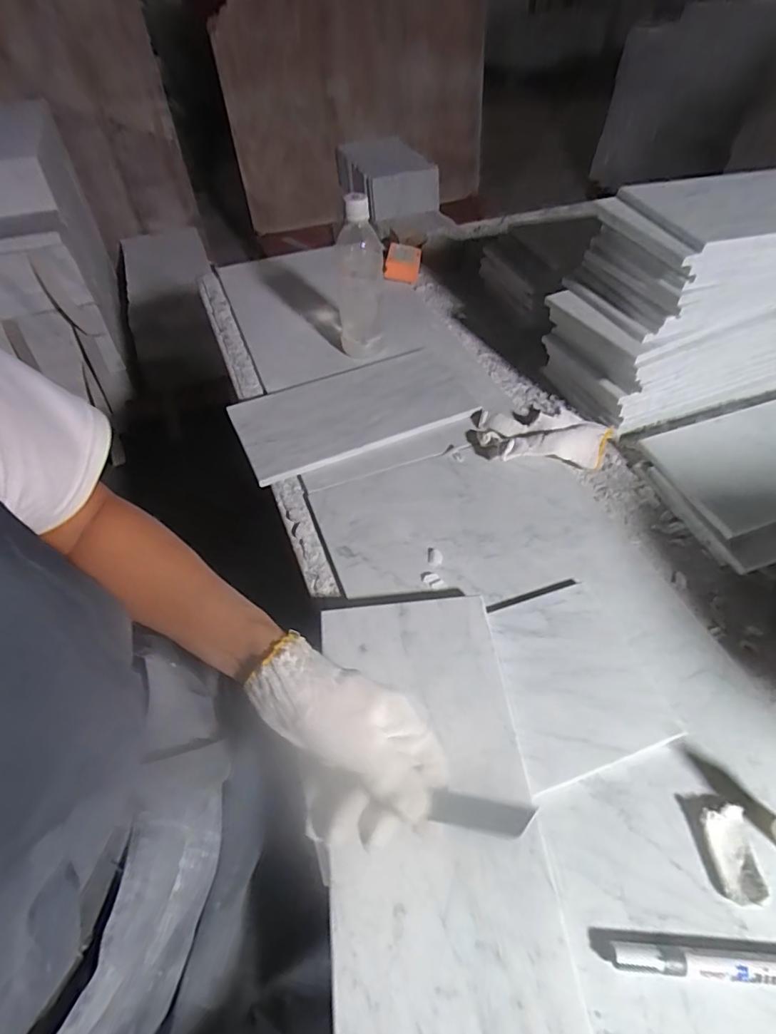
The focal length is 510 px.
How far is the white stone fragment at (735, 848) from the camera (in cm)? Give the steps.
Edge pixels: (717, 807), (749, 906)
Physical size ≈ 7.5 cm
Size in the image = √((749 − 717)² + (906 − 807)²) = 104 px
Depth = focal length × physical size / size in the image = 510 × 7.5 / 104 = 36.8 cm
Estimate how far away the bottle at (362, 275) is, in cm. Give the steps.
Edge pixels: (359, 192), (359, 358)
Physical size ≈ 23.2 cm
Size in the image = 358 − 192 = 166 px
Depth = focal length × physical size / size in the image = 510 × 23.2 / 166 = 71.3 cm
